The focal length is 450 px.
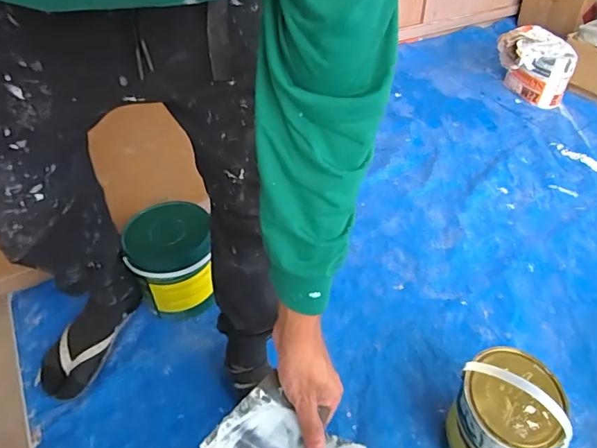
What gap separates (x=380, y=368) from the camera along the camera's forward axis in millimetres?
987

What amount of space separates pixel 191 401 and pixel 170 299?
199 mm

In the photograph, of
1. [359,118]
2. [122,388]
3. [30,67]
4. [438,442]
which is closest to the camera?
[359,118]

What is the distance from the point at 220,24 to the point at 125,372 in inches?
29.14

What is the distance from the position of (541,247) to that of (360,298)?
1.746ft

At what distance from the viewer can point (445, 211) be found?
1263mm

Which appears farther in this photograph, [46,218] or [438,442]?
[438,442]

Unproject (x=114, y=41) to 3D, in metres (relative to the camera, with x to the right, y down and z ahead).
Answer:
(-0.208, -0.213, 0.531)

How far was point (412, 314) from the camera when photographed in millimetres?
1050

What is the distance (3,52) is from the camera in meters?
0.52

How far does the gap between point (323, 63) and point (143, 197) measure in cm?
108.3

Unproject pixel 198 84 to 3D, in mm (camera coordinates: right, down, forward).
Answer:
(-118, -172, 555)

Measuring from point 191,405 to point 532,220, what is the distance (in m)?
0.98

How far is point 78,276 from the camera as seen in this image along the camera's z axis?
0.89 metres

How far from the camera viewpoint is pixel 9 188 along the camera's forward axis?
62.0 centimetres

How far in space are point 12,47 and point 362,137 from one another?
1.339 ft

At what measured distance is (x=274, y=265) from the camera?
0.47 meters

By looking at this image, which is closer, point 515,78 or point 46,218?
point 46,218

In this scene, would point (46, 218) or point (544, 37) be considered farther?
point (544, 37)

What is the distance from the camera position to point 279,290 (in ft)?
1.59

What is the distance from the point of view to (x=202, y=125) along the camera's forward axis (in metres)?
0.59

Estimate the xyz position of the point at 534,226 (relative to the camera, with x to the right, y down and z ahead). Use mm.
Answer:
(678, 9, 1199)

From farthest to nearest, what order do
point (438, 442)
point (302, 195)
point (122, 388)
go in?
point (122, 388) > point (438, 442) > point (302, 195)
